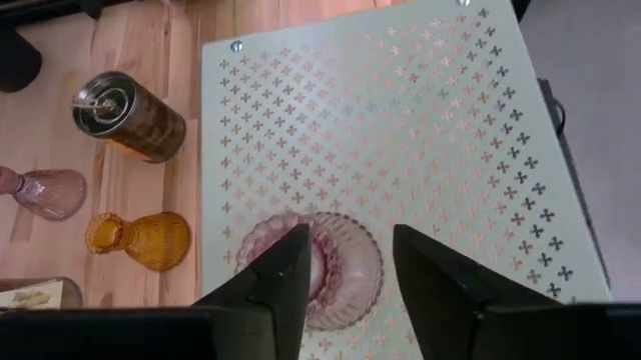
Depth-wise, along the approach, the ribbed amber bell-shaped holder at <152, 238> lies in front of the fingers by 20.2 cm.
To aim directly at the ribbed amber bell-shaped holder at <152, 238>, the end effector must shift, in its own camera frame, down.
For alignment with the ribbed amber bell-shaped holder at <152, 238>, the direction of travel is left.
